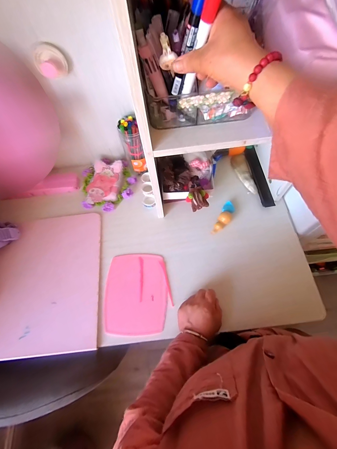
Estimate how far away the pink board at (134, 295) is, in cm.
49.8
